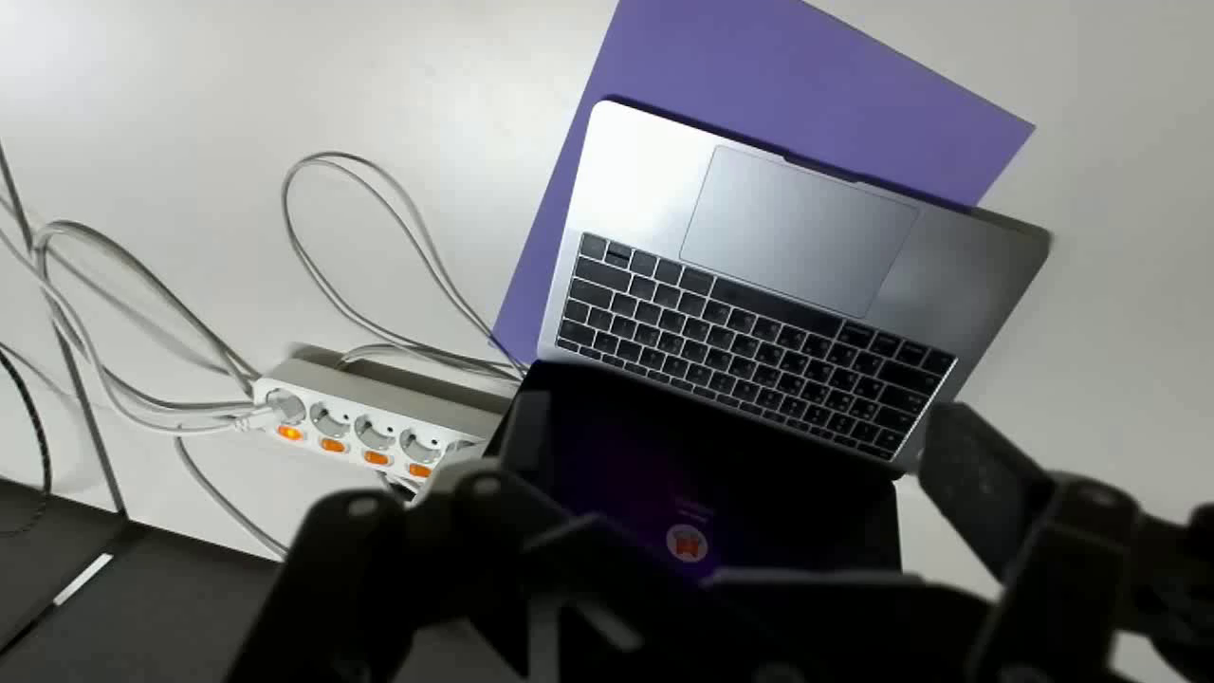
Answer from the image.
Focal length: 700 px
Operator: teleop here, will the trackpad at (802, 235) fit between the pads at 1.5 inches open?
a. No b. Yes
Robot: a
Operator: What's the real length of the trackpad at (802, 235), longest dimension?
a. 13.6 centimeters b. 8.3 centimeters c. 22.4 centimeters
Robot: a
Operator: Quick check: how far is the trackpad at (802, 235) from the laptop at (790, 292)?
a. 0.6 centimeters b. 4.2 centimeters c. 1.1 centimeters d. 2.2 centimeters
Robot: b
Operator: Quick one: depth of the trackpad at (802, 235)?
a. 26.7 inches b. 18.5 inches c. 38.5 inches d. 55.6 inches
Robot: b
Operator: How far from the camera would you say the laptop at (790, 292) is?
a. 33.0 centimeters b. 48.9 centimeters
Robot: b
